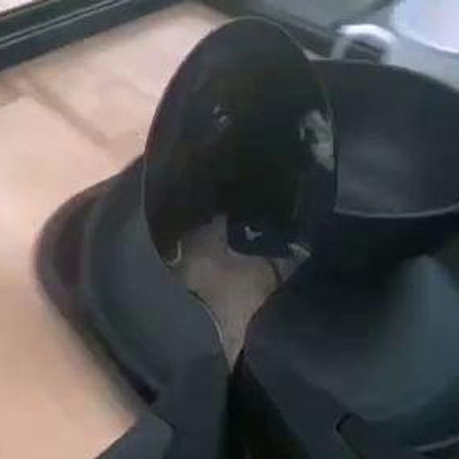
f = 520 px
**Question:** the spoon, width
[centimetres] Just the number.
**Answer:** 3.9

**Question:** What distance separates the spoon from the camera in centimetres? Just the number.
**Answer:** 10.8

